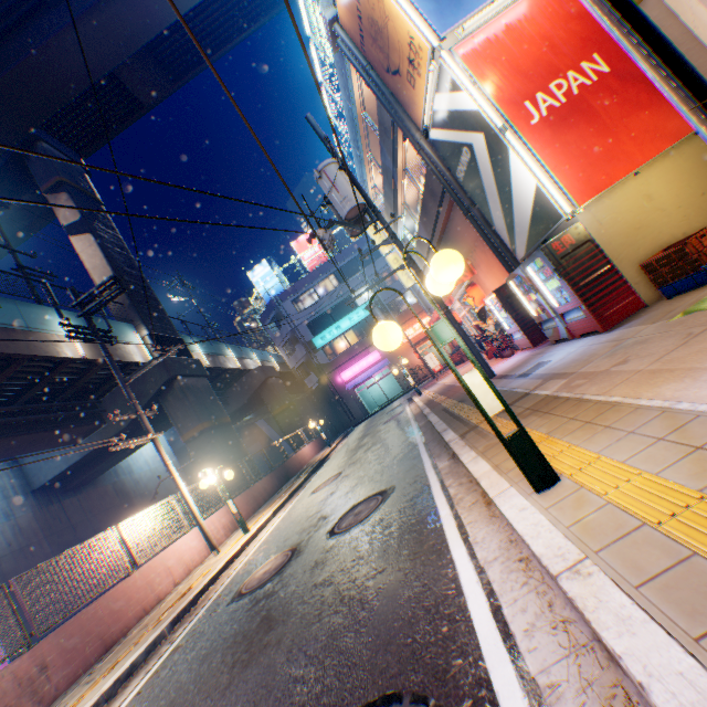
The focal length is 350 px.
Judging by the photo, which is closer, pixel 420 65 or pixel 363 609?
pixel 363 609

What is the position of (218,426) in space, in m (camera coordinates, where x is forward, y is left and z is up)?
(19.59, 7.50, -4.07)

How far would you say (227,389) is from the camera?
33.3m

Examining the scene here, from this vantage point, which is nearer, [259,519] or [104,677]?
[104,677]

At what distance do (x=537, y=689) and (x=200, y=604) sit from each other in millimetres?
7665

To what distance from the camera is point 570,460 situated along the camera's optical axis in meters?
3.17

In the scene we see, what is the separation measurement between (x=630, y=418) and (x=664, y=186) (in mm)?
6287

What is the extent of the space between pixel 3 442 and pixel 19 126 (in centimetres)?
1750

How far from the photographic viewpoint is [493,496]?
3.42m

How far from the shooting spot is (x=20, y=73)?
17.6 metres

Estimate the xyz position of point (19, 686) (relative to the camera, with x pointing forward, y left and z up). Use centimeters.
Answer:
(589, 556, -555)

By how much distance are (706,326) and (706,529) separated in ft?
11.7

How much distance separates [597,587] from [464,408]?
6638 mm

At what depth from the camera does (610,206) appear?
22.7 feet

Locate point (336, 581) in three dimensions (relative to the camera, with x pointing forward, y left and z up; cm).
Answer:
(436, 21, -281)

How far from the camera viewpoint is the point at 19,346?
12461mm

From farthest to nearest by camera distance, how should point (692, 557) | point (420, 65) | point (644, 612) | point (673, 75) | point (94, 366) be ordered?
point (94, 366), point (420, 65), point (673, 75), point (692, 557), point (644, 612)

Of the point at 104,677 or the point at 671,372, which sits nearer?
the point at 671,372

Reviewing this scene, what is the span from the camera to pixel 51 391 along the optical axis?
15789mm

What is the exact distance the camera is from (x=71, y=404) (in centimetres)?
1681

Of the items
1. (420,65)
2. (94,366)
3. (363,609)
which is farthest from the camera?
(94,366)

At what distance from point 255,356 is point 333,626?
32841 millimetres

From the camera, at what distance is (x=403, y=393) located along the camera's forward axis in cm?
3359
